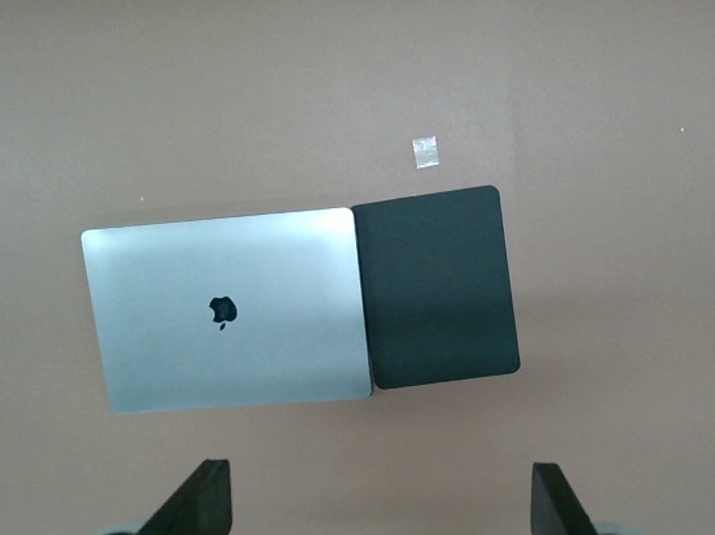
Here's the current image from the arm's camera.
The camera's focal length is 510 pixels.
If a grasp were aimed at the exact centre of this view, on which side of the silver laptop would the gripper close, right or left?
right
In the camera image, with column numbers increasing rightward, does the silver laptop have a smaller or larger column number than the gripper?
smaller
